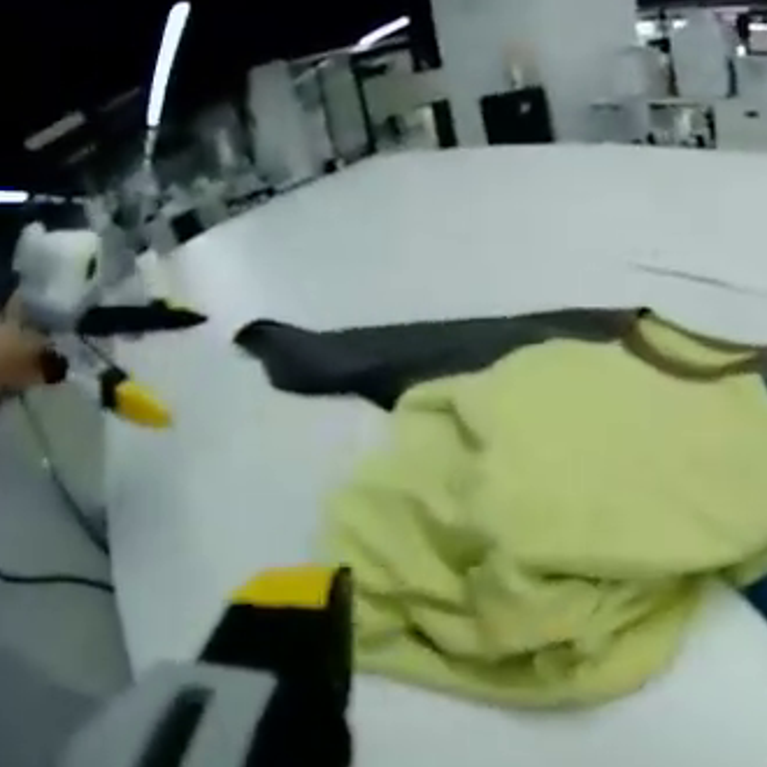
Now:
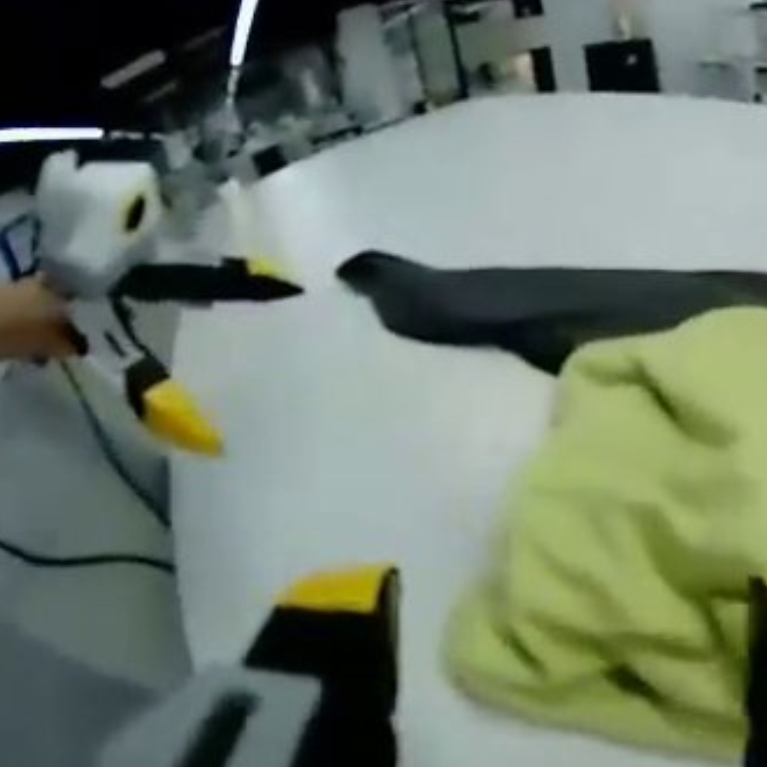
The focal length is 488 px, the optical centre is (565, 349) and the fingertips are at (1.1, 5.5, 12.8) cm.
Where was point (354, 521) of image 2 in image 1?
[242, 539]
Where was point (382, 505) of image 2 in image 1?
[261, 525]
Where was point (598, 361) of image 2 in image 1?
[420, 399]
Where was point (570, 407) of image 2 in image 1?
[393, 438]
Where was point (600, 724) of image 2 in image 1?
[408, 671]
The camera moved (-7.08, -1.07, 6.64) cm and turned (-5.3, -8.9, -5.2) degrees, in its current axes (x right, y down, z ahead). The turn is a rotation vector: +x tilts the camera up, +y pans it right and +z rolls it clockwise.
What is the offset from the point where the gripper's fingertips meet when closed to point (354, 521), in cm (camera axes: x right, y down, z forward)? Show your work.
Same point in image 1: (242, 539)
Lens distortion: too large to triangulate
Depth: about 23.1 cm
Right of the camera: about -11.3 cm
Down from the camera: about 9.2 cm
Offset = (right, down, depth) - fingertips = (-11.3, 9.2, 23.1) - (1.1, 5.5, 12.8) = (-12.4, 3.7, 10.3) cm
Between the fingers? no
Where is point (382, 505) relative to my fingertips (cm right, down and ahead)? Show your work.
Same point in image 1: (261, 525)
Lens distortion: too large to triangulate
Depth: about 23.8 cm
Right of the camera: about -9.8 cm
Down from the camera: about 8.3 cm
Offset = (right, down, depth) - fingertips = (-9.8, 8.3, 23.8) - (1.1, 5.5, 12.8) = (-10.9, 2.8, 11.0) cm
Between the fingers? no
